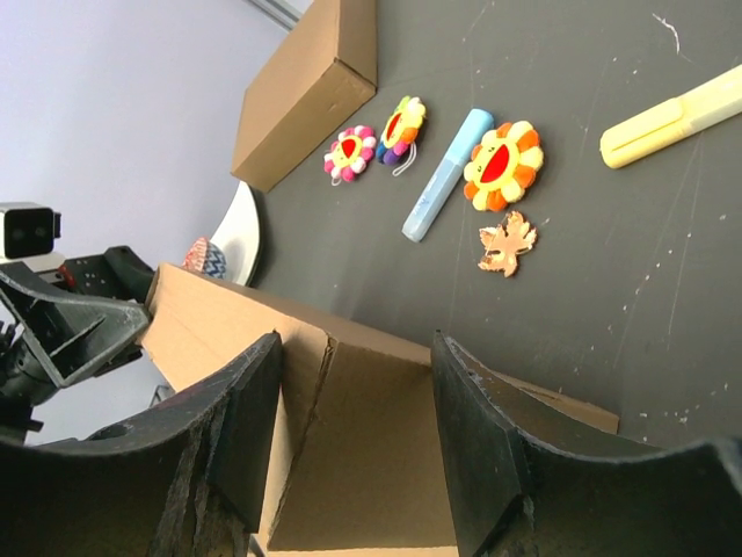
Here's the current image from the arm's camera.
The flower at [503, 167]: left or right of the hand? Right
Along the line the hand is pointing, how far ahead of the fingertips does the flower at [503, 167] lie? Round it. 7 in
